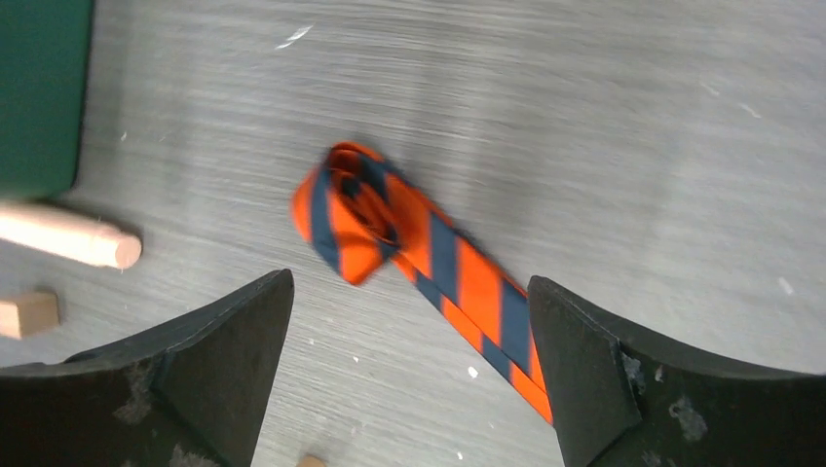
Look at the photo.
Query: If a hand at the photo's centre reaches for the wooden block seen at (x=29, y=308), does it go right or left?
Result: left
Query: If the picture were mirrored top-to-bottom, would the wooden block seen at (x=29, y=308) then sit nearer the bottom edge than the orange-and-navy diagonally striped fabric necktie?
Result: no
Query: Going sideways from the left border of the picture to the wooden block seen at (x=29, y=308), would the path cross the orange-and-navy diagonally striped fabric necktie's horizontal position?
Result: no
